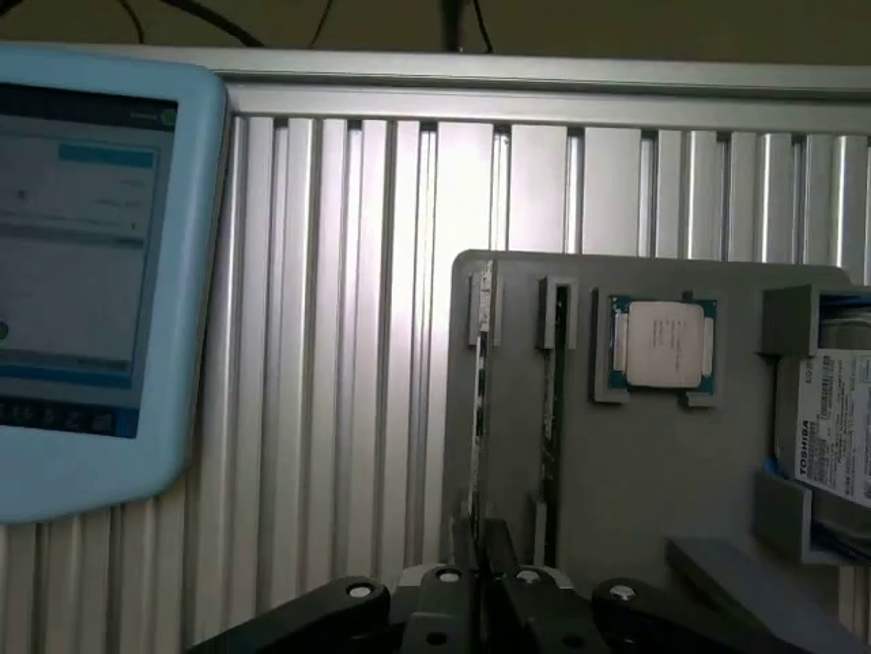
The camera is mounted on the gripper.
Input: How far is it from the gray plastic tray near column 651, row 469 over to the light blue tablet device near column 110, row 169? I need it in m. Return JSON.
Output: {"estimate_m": 0.310}
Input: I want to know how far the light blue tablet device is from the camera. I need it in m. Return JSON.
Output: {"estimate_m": 0.259}
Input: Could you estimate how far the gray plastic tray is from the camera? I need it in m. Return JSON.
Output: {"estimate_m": 0.277}
